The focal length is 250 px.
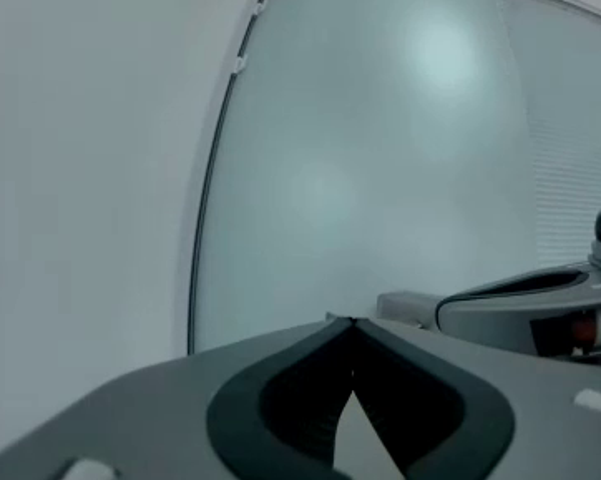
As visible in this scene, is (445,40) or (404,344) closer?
(404,344)

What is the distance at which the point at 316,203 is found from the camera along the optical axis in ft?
2.42

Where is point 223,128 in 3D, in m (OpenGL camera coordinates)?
(-0.273, 0.368, -0.803)

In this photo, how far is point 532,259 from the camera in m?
0.57

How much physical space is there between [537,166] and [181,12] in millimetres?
1270

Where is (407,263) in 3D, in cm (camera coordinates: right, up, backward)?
(30.3, -7.2, -67.5)

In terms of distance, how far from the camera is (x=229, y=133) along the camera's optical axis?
31.44 inches

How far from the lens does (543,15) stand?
506 millimetres

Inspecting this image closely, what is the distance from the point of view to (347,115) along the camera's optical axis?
2.367ft

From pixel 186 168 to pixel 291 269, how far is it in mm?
463

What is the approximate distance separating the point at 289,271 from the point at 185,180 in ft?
1.45

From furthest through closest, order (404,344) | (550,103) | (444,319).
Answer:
1. (550,103)
2. (444,319)
3. (404,344)

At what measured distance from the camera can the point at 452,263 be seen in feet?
2.10

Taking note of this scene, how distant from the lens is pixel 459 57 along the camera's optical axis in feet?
2.04

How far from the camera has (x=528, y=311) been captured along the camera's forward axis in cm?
8.6

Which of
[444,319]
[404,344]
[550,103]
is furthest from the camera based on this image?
[550,103]

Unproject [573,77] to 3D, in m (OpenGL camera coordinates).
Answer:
(1.063, 0.630, -0.494)

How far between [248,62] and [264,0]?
0.35m

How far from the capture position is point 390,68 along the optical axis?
2.263 feet

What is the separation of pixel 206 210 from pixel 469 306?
0.80 metres

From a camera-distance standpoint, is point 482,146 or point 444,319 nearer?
point 444,319

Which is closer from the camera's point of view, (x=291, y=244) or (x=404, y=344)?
(x=404, y=344)

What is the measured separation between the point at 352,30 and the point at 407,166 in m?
0.58
